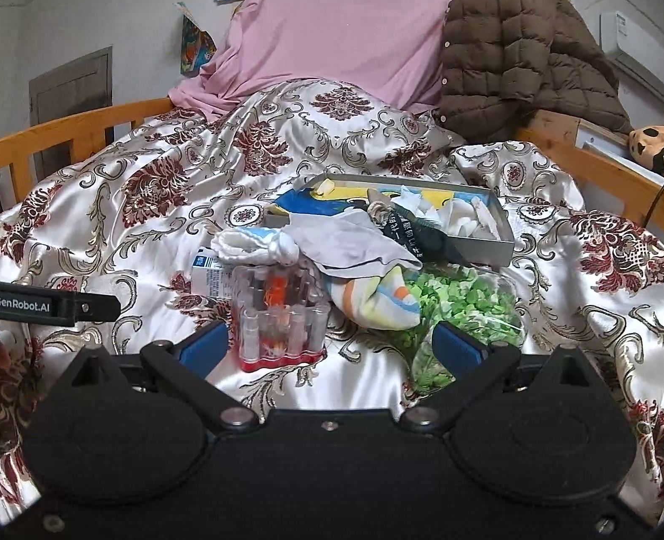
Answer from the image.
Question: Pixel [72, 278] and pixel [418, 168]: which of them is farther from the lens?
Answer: pixel [418, 168]

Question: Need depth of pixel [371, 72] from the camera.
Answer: approximately 1.051 metres

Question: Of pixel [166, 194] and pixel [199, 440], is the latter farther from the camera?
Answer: no

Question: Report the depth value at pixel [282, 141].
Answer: approximately 0.775 metres

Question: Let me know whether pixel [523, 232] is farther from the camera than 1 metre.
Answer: no

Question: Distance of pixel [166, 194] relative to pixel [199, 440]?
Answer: approximately 0.609 metres

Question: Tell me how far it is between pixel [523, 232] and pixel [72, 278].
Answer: approximately 0.695 metres

